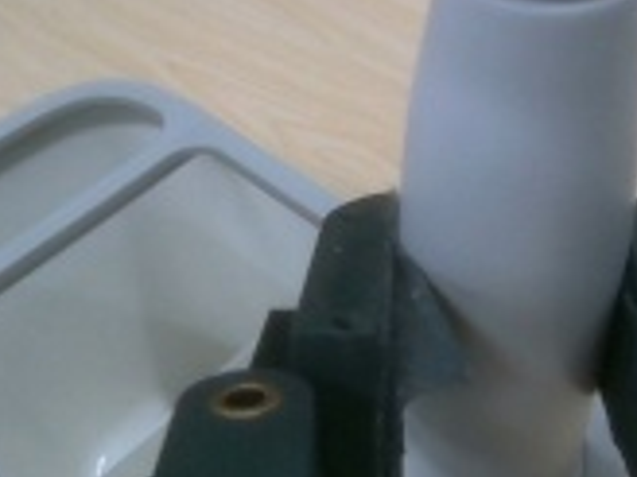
### Depth reading at point (165, 25)?
40.3 centimetres

### Give me the range from the camera to point (398, 176).
31.8 centimetres

### From the camera, how far is point (188, 95)?
36.7 centimetres

### Estimate the distance between the camera and point (491, 261).
8.1 centimetres

### For this image, is point (537, 250) less than 14 centimetres away from the camera?
Yes

### What's the range from the camera to point (448, 172)?
8.0 centimetres

